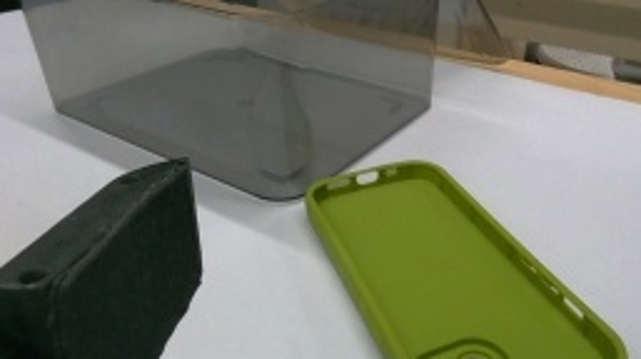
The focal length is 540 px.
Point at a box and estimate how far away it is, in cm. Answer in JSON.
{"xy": [235, 51], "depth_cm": 24.4}
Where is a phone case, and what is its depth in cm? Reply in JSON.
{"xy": [502, 355], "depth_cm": 19.5}
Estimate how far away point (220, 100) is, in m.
0.264
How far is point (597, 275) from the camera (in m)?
0.233
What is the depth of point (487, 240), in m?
0.253
